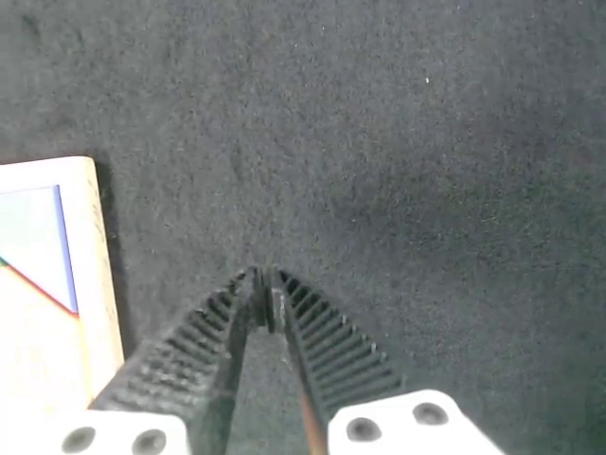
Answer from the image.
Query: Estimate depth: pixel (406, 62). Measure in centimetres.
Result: 15.9 centimetres.
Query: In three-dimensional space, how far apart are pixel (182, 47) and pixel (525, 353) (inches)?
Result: 6.8 inches.
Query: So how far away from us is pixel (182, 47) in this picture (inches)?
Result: 6.4 inches.
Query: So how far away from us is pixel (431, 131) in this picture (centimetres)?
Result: 16.0 centimetres.
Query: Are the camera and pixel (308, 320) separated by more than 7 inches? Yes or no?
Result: No.
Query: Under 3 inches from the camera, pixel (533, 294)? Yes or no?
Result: No.
